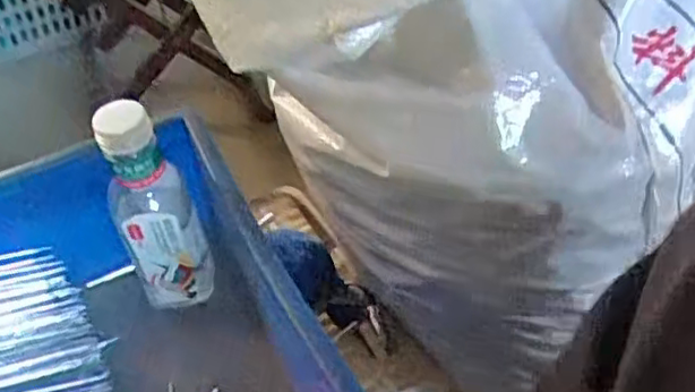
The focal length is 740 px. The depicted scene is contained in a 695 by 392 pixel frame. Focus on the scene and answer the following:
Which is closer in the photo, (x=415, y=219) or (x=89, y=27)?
(x=415, y=219)

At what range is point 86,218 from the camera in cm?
65.2

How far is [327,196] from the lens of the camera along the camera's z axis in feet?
1.770

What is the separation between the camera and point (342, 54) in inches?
16.69

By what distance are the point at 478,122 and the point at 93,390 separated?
15.75 inches

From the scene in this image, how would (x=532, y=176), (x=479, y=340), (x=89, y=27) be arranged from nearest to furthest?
(x=532, y=176)
(x=479, y=340)
(x=89, y=27)

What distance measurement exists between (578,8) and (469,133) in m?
0.108

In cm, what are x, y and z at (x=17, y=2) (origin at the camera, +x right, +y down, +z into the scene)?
(-71.2, -41.6, 160.3)

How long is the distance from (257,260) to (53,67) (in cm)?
137.3

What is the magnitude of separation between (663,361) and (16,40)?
1.726 metres

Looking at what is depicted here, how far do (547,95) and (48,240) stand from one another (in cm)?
45.5

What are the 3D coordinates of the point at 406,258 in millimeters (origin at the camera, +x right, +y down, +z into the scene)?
(42, 44, 520)

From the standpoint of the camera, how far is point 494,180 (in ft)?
1.375

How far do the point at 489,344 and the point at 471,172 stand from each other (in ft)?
0.666

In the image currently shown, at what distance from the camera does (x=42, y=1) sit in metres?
1.600

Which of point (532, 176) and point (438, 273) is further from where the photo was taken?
point (438, 273)

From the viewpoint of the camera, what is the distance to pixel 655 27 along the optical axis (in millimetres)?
464

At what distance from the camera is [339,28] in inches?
16.34

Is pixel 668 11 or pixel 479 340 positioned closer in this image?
pixel 668 11

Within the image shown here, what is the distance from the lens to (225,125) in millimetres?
1604

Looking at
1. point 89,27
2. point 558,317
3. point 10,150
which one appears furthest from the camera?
point 10,150

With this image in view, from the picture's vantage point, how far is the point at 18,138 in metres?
1.832

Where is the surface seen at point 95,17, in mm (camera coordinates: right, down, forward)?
(-539, -382, 1591)
